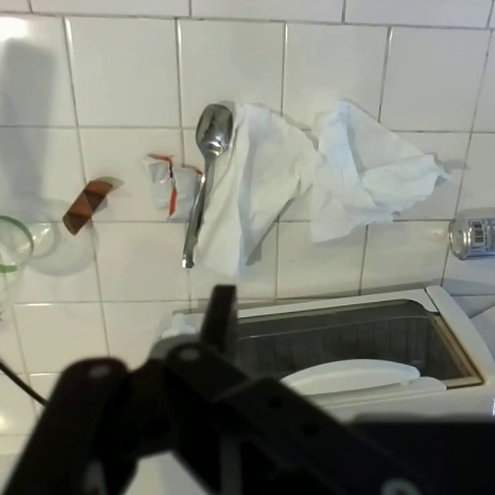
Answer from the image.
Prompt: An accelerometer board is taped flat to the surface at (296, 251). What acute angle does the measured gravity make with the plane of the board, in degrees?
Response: 90

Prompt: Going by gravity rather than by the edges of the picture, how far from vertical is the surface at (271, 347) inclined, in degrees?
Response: 45

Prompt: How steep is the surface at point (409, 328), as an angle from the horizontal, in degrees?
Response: 31

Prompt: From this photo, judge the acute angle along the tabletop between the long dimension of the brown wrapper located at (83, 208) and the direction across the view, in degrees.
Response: 52

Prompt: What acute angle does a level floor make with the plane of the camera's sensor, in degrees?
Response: 26

